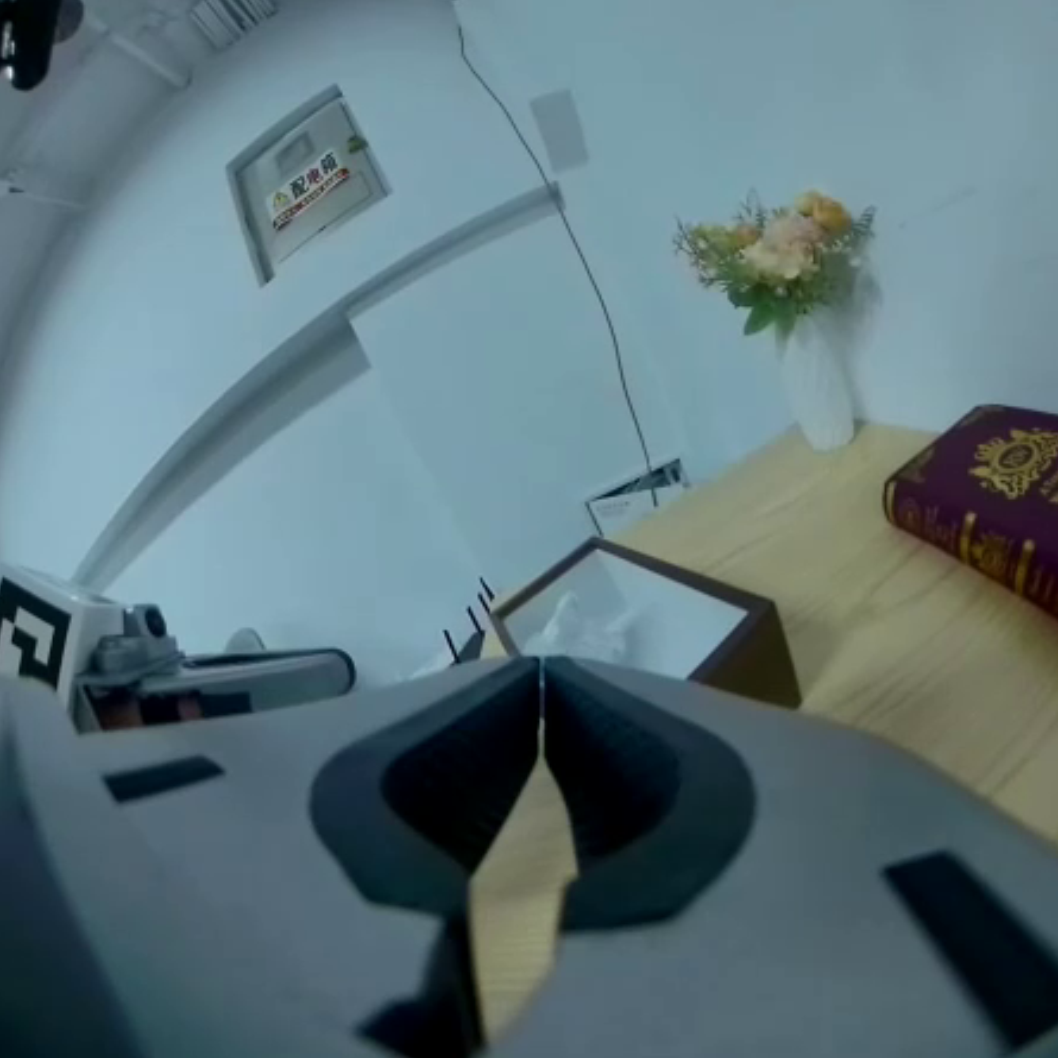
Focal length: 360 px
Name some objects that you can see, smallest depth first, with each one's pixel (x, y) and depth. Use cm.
1. brown tissue box: [681, 624]; 24.0 cm
2. white tissue: [567, 631]; 25.7 cm
3. flower bouquet: [785, 267]; 29.8 cm
4. white flower vase: [814, 374]; 35.4 cm

